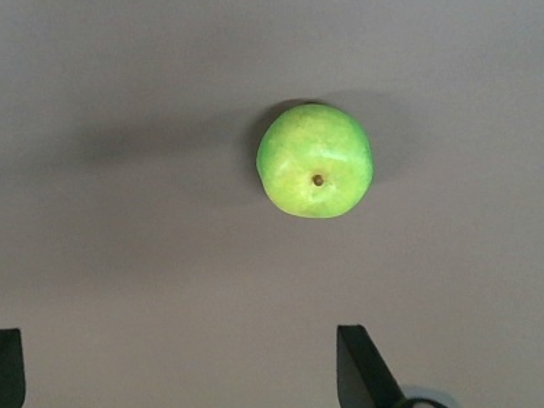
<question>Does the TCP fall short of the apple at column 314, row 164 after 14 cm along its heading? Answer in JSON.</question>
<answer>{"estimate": true}</answer>
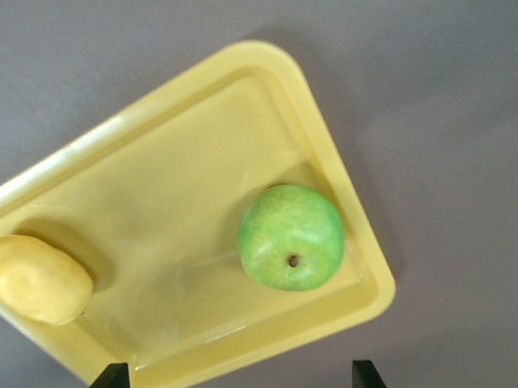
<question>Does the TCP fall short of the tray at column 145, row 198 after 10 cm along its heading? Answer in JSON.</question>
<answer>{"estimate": true}</answer>
